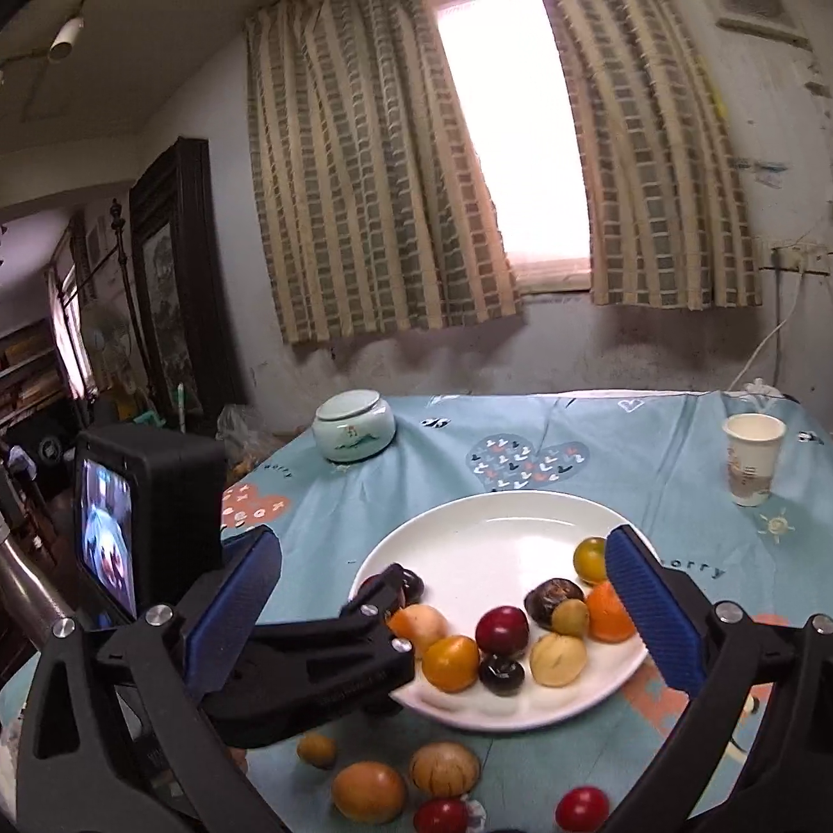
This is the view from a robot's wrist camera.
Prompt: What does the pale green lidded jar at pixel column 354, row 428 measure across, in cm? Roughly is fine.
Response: 13 centimeters.

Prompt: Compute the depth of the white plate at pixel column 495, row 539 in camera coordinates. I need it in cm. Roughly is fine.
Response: 38 centimeters.

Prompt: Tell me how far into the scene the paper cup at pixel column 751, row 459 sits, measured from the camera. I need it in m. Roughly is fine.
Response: 0.31 meters.

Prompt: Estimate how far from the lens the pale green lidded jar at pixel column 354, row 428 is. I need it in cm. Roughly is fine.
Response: 59 centimeters.

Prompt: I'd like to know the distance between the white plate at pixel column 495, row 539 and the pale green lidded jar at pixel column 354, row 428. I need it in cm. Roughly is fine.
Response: 30 centimeters.

